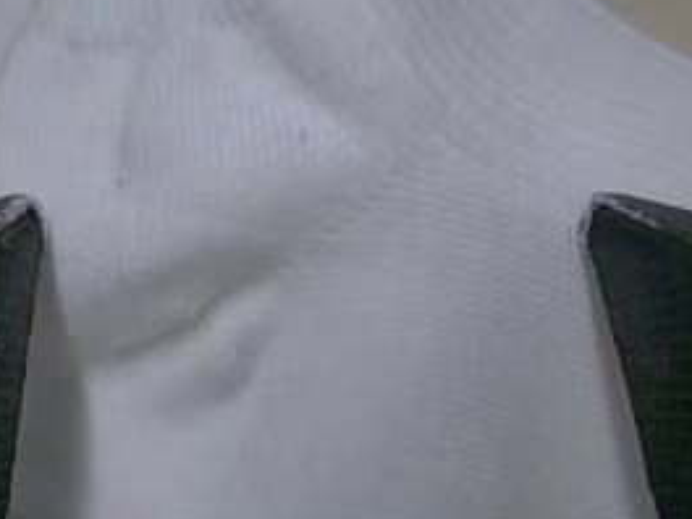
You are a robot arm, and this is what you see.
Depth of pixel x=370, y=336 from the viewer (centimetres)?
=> 10.6
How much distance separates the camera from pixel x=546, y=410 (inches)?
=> 4.1
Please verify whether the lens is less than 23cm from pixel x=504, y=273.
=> Yes
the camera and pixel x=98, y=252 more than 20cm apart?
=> No
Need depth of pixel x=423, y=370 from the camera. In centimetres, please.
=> 10.5
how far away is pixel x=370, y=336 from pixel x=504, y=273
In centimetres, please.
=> 1.6
